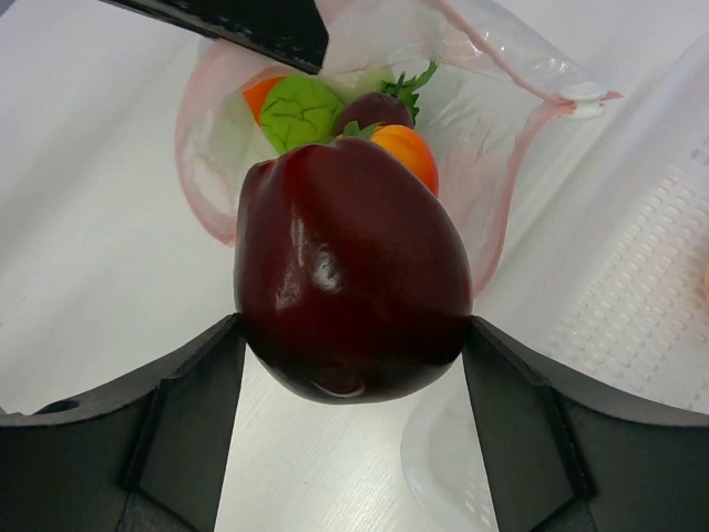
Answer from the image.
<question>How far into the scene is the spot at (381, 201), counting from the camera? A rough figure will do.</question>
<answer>0.11 metres</answer>
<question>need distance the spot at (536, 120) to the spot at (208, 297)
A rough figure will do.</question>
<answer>0.32 metres</answer>
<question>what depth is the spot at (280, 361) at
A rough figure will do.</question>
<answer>0.12 metres</answer>
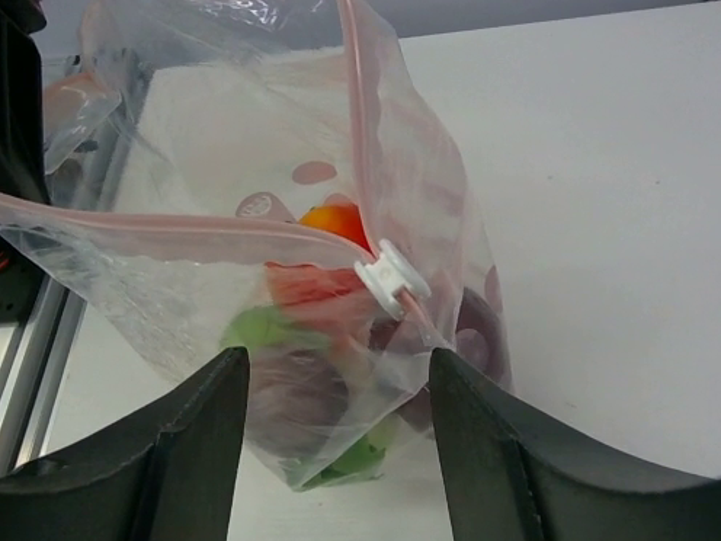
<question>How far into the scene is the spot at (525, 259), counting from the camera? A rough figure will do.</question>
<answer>0.48 metres</answer>
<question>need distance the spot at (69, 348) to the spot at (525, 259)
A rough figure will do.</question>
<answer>0.39 metres</answer>
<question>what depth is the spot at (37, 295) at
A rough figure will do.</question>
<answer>0.51 metres</answer>
